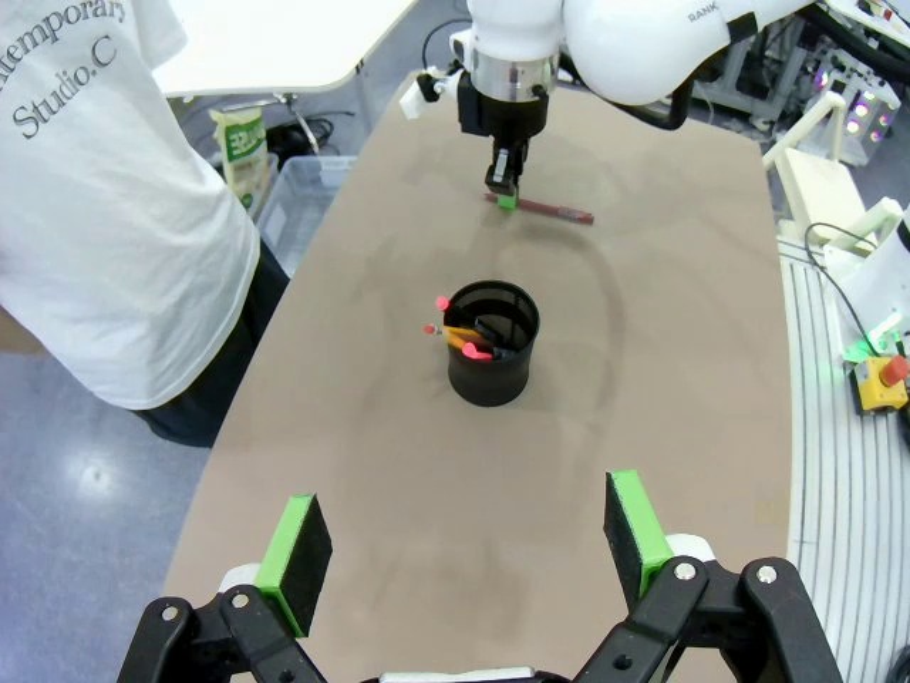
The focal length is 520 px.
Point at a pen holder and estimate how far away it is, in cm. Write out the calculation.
Position in the image: (494, 306)
Edges: (491, 281), (491, 406)
Size in the image = 406 - 281 = 125 px
Real size ~ 12.1 cm
Distance from the camera = focal length * real size / size in the image = 520 * 12.1 / 125 = 50.3 cm
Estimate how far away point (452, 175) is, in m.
0.659
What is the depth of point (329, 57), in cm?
82.1
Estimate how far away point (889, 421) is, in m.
0.618
